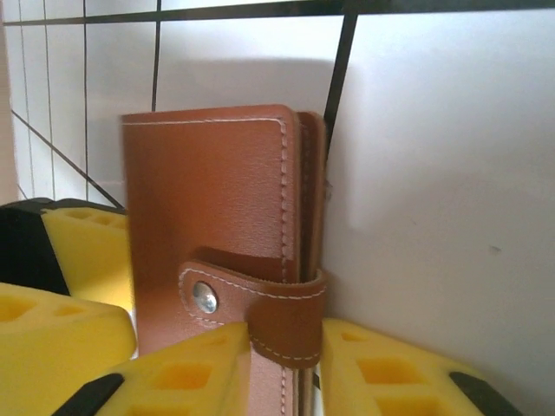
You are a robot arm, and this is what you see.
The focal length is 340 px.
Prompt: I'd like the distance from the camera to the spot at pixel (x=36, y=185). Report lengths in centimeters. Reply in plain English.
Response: The distance from the camera to the spot at pixel (x=36, y=185) is 37.7 cm.

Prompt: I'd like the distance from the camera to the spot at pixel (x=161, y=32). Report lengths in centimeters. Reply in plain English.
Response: The distance from the camera to the spot at pixel (x=161, y=32) is 14.3 cm.

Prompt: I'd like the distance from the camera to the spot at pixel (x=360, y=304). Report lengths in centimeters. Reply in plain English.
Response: The distance from the camera to the spot at pixel (x=360, y=304) is 8.7 cm.

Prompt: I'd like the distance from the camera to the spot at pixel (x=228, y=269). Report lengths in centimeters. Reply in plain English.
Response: The distance from the camera to the spot at pixel (x=228, y=269) is 9.2 cm.

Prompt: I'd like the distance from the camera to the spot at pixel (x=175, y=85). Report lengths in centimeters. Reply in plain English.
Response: The distance from the camera to the spot at pixel (x=175, y=85) is 13.9 cm.

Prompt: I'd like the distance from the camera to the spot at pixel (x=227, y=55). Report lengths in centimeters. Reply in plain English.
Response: The distance from the camera to the spot at pixel (x=227, y=55) is 11.3 cm.

